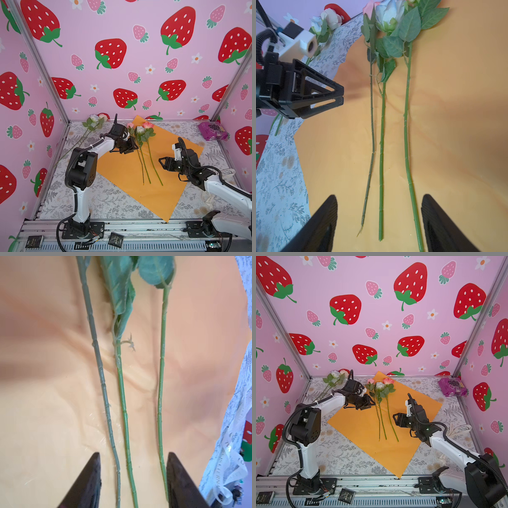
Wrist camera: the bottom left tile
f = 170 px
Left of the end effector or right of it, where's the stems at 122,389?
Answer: left
